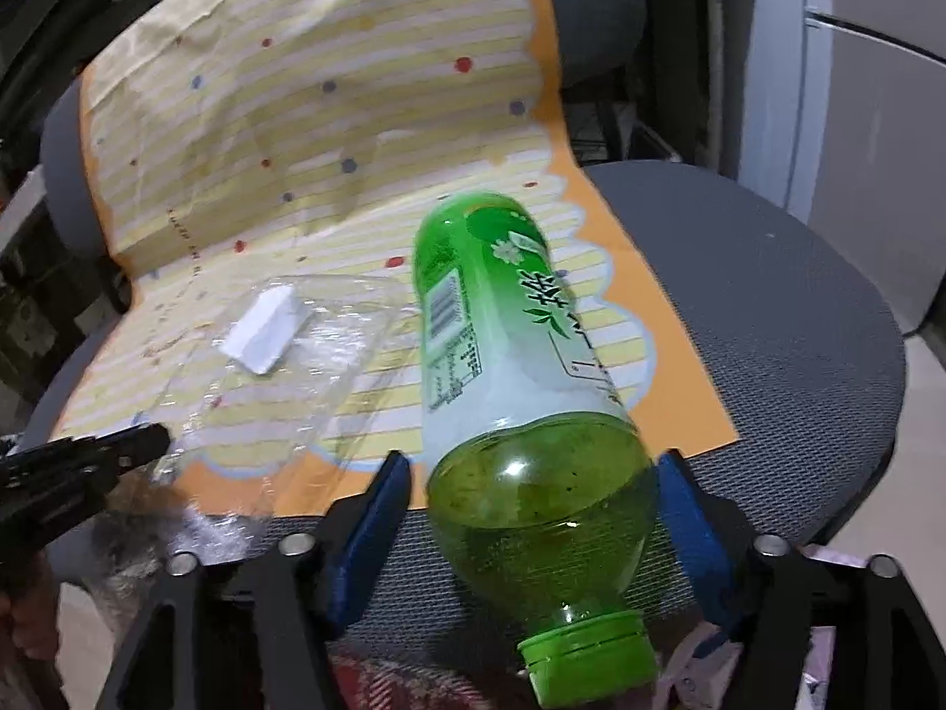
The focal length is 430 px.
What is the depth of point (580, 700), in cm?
7.2
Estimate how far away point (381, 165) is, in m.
0.371
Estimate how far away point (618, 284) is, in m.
0.232
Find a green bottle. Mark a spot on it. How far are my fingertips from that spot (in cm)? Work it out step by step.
Where the fingertips would meet: pixel (534, 468), depth ≈ 12.9 cm
Green bottle: pixel (540, 485), depth ≈ 9.5 cm
Ahead = object depth - fingertip depth = 9.5 - 12.9 = -3.4 cm
Right of the fingertips ≈ 0.1 cm
Down from the fingertips ≈ -0.6 cm
Total distance = √(ahead² + right² + down²) = √((-3.4)² + 0.1² + (-0.6)²) = 3.5 cm
